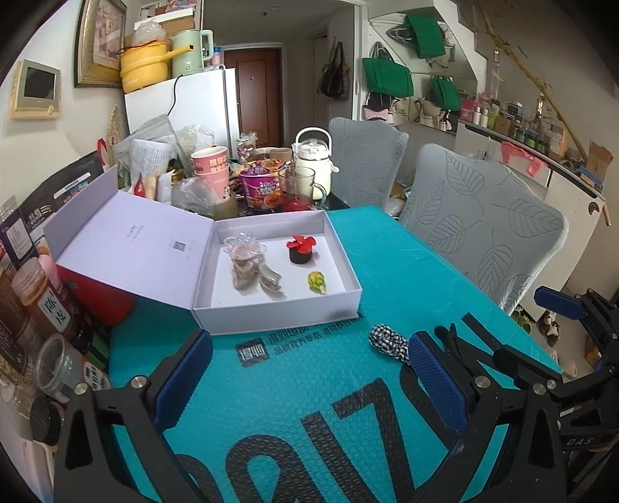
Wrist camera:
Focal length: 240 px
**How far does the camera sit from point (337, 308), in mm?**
313 mm

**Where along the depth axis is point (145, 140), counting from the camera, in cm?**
45.3 cm

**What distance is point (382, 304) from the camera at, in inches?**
13.8 in

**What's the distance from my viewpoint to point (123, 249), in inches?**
10.4 in

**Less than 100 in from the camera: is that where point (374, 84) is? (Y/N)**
Y

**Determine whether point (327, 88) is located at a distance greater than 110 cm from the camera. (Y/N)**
Y

